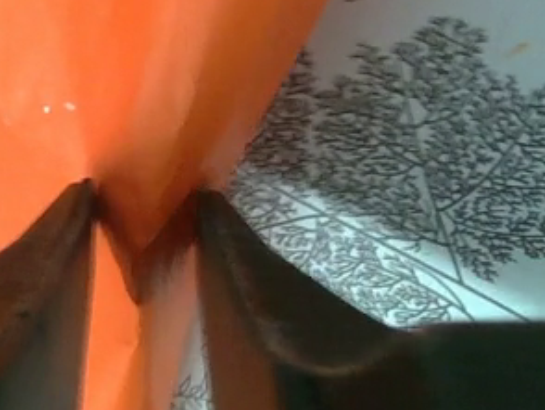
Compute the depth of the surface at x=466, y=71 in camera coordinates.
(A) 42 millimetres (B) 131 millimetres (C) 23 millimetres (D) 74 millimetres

(B)

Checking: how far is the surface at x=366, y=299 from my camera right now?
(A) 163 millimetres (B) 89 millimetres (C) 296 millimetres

(A)

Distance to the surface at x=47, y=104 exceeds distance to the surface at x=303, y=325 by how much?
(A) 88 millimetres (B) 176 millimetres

(A)

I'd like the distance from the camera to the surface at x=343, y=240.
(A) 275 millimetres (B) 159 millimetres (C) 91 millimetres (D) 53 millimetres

(B)

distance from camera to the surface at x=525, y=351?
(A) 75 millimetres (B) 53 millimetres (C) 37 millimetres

(C)

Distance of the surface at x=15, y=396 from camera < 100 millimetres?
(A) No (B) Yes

(B)

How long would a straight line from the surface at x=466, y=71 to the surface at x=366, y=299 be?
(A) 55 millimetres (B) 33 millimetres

(A)

